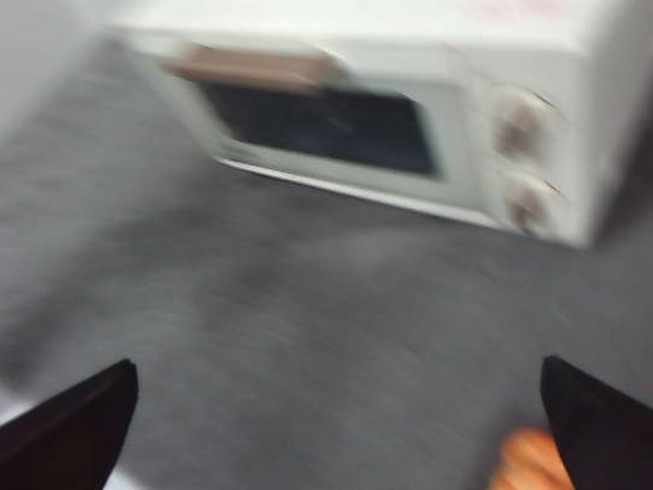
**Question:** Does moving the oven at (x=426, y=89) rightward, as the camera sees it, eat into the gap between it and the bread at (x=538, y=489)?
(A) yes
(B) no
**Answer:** (A)

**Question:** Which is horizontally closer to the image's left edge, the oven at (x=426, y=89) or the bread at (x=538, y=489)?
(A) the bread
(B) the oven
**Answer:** (B)

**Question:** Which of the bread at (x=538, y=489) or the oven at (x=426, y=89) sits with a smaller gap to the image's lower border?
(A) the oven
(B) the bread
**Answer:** (B)

